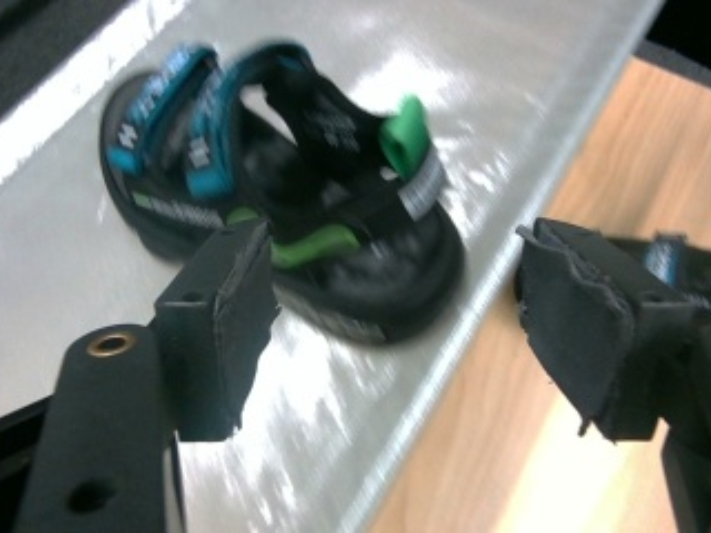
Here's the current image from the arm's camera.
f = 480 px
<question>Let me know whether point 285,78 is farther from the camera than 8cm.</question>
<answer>yes</answer>
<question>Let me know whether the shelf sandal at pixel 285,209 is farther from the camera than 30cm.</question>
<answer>no</answer>
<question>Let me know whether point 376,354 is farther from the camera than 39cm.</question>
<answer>no</answer>
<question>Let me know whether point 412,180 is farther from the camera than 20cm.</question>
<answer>no</answer>
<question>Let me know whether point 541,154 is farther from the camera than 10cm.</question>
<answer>yes</answer>
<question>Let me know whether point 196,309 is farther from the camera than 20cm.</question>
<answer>no</answer>
